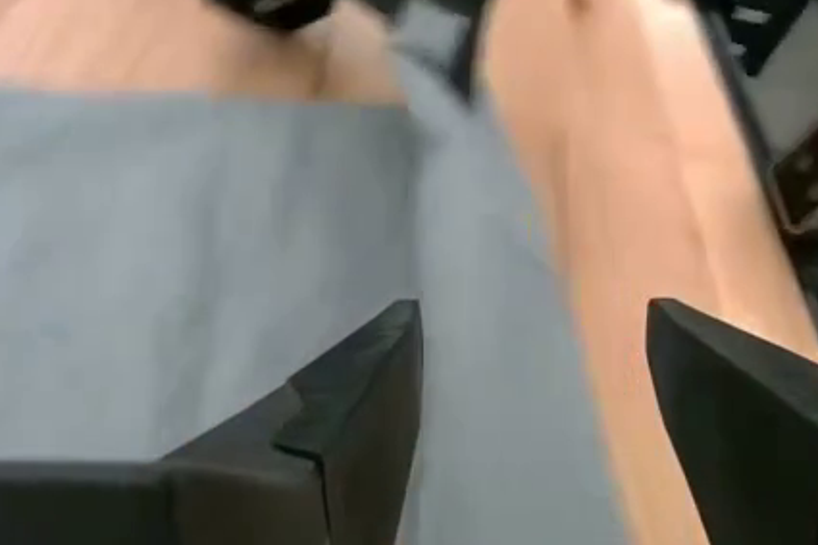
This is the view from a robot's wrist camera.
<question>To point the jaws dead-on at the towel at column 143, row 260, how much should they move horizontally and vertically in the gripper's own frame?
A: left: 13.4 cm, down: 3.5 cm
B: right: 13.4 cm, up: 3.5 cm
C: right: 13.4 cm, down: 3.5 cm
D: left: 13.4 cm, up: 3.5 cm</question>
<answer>A</answer>
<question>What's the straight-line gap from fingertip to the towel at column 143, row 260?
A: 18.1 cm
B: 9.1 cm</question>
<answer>A</answer>
